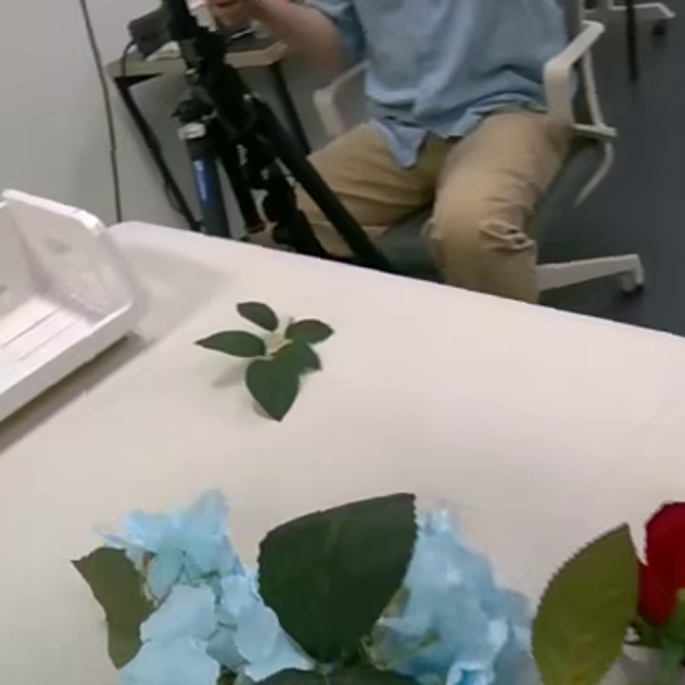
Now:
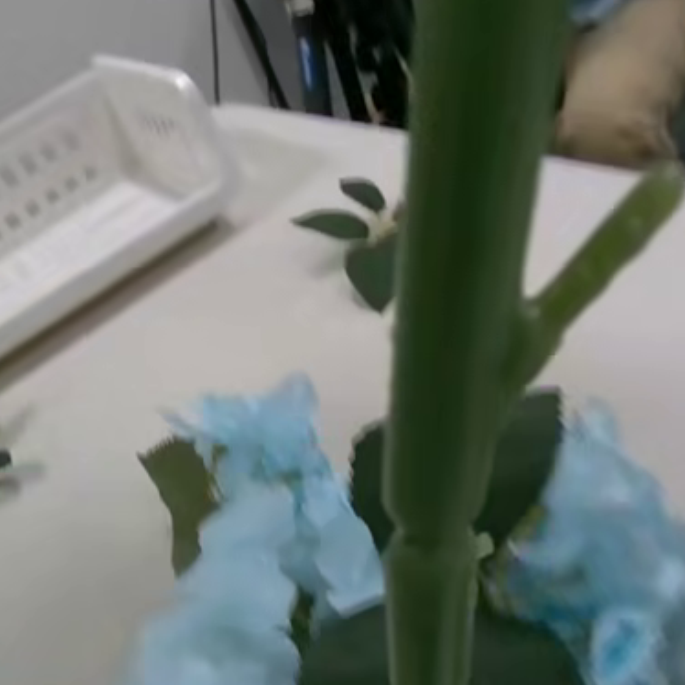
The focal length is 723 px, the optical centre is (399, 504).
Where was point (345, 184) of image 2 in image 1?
[241, 306]
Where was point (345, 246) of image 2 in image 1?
[244, 361]
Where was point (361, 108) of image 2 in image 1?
[254, 217]
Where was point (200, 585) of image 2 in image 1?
[143, 670]
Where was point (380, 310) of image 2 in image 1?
[278, 419]
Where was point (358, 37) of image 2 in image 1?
[246, 157]
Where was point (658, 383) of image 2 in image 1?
[502, 475]
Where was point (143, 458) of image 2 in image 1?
[78, 564]
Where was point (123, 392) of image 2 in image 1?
[50, 501]
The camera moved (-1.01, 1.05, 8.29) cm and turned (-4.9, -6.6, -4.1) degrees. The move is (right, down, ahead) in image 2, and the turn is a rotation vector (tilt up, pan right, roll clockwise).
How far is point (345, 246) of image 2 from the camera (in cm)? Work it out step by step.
Match in image 1: (244, 361)
Lens distortion: small
With the camera's turn undone = (244, 361) rotated by (4.9, 6.6, 4.1) degrees = (340, 291)
Shift in y = 291 - 246 = 45 px
Pixels from centre = 291 - 504 = -213 px
Depth = (focal length * move down - pixels from centre * move ahead) / shift = (723 * 1.05 - (-213) * 8.29) / 45 = (759.15 - (-1765.77)) / 45 = 2524.92 / 45 = 56.1 cm
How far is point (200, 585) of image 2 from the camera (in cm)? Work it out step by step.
Match in image 1: (143, 670)
Lens distortion: small
With the camera's turn undone = (143, 670) rotated by (4.9, 6.6, 4.1) degrees = (228, 587)
Shift in x = 228 - 200 = 28 px
Pixels from centre = 228 - 399 = -171 px
Depth = (focal length * move right - pixels from centre * move ahead) / shift = (723 * (-1.01) - (-171) * 8.29) / 28 = (-730.23 - (-1417.59)) / 28 = 687.36 / 28 = 24.5 cm
